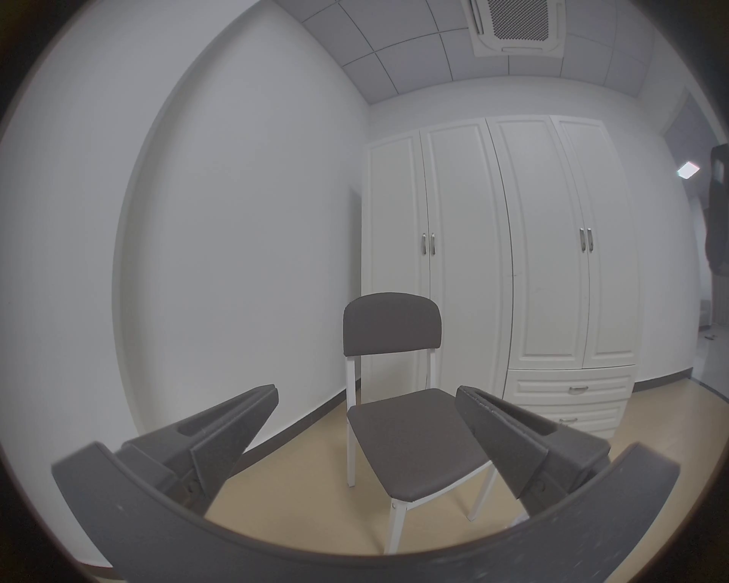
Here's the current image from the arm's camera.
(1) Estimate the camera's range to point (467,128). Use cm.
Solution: 81.6 cm.
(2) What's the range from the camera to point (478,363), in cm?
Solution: 84.0 cm.
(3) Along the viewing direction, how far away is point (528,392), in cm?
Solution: 70.7 cm.
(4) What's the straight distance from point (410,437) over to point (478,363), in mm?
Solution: 604 mm.
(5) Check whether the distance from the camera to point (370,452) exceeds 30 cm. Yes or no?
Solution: Yes.
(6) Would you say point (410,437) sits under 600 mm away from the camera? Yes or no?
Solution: Yes.
